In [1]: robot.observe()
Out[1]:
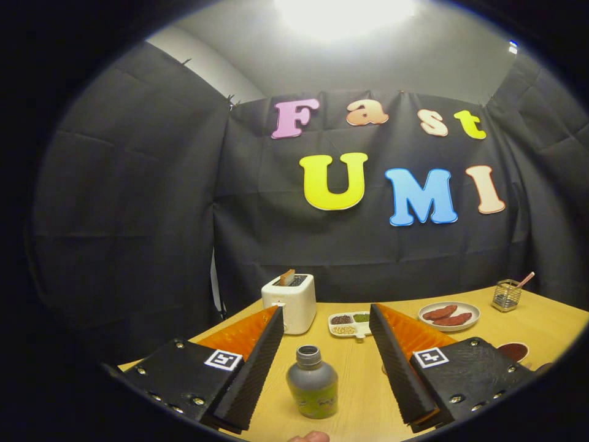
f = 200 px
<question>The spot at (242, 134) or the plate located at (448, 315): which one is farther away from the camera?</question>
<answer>The spot at (242, 134).</answer>
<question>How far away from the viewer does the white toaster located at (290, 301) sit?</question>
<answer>45.1 cm.</answer>
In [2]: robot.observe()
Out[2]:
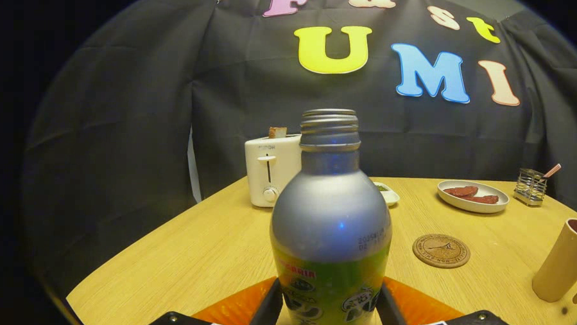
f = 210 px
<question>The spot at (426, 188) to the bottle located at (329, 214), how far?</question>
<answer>50.9 cm.</answer>
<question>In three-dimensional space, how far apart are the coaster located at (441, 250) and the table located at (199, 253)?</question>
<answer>35.5 cm.</answer>
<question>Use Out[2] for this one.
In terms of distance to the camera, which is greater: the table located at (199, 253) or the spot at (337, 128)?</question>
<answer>The table located at (199, 253).</answer>
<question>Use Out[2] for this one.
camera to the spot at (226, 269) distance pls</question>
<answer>23.4 cm.</answer>
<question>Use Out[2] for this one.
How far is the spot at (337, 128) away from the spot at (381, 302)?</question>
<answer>12.0 cm.</answer>
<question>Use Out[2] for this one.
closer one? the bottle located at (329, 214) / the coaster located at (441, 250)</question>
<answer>The bottle.</answer>
